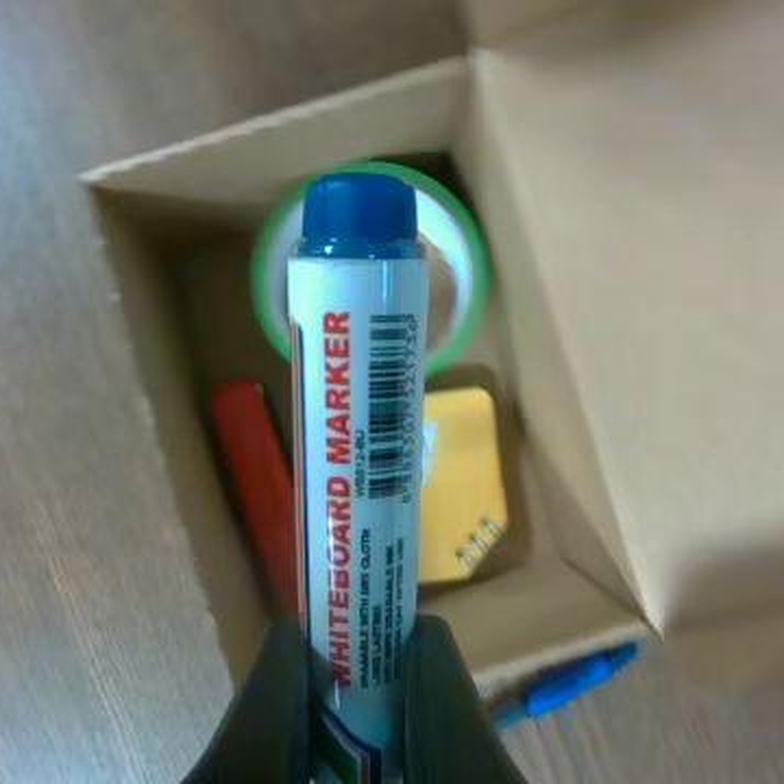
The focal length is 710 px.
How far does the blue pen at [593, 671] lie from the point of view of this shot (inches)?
Estimated at 12.0 inches.
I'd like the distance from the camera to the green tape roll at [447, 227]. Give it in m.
Approximately 0.278 meters.
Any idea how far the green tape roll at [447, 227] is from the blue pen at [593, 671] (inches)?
Just about 7.9 inches.
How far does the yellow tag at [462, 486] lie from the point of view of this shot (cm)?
It's roughly 30.3 centimeters from the lens.
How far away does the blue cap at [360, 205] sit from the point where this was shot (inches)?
The camera is 2.9 inches from the blue cap at [360, 205].
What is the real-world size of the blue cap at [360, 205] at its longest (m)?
Around 0.012 meters long.
